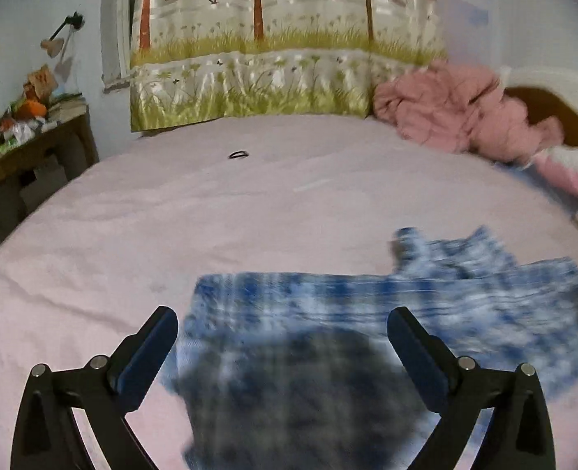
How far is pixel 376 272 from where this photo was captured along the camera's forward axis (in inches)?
11.57

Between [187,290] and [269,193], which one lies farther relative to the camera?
[269,193]

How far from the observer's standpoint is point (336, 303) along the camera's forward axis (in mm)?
223

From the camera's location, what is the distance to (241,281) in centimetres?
24.7

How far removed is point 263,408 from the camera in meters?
0.14

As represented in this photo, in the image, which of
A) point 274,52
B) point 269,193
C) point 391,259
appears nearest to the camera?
point 391,259

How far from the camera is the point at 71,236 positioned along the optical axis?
0.36 metres

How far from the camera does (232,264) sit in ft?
1.01

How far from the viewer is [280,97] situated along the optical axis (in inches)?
41.61

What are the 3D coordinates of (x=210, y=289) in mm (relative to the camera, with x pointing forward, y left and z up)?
(241, 78, -54)

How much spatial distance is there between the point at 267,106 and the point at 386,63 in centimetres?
62.1

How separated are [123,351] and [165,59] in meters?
1.22

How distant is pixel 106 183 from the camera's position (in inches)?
22.10

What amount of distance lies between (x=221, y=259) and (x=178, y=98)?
1.00 metres

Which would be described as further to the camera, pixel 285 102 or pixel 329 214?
pixel 285 102

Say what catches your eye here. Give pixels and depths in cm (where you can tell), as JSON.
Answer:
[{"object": "pink bed sheet", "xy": [201, 212], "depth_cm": 41.5}, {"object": "printed curtain", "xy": [275, 52], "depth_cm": 92.7}, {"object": "cluttered wooden desk", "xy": [16, 151]}, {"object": "small black hair tie", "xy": [239, 155]}]

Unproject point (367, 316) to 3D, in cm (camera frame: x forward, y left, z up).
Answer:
(20.9, -7.0, -7.2)

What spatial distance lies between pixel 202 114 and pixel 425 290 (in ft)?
3.80
